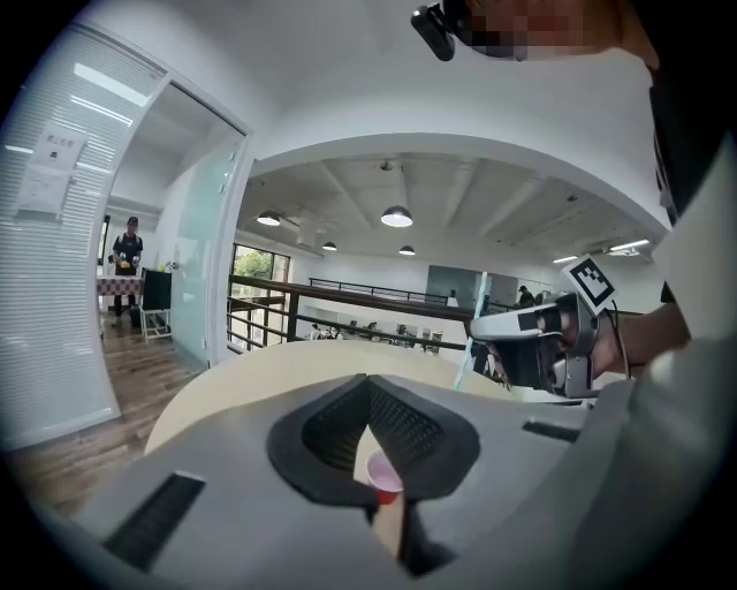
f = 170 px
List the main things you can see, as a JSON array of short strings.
["black gripper jaws", "cup", "light-coloured table", "second gripper with a black-and-white marker", "light blue stick", "person close by", "person in the doorway", "glass door", "glass wall with blinds", "dark railing", "hanging lamps", "window", "wood floor"]

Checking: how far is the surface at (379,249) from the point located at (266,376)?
About 6.37 m.

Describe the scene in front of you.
You are over a round-edged, light-coloured table with a cup between your black jaws, while a person at the right holds another gripper near a light blue stick. Behind the table, a dark railing overlooks a large white room with hanging lamps. To the left, a doorway beside a glass wall with blinds shows someone in dark clothes standing in another room.

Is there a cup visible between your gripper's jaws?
Yes, there is.

